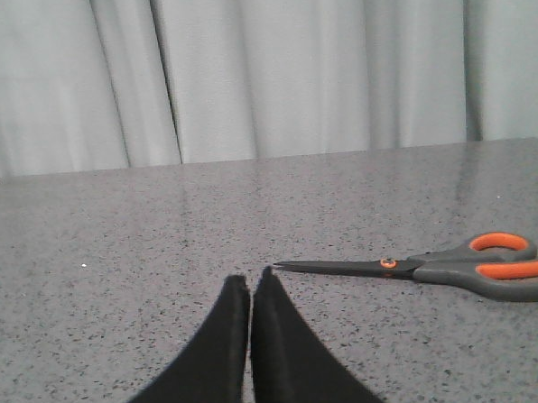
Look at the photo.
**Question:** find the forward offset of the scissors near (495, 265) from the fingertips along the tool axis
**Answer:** 16.0 centimeters

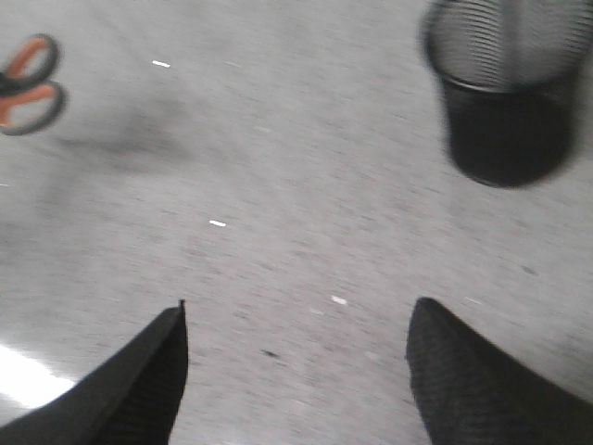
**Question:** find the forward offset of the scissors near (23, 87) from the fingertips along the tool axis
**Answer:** 27.0 centimeters

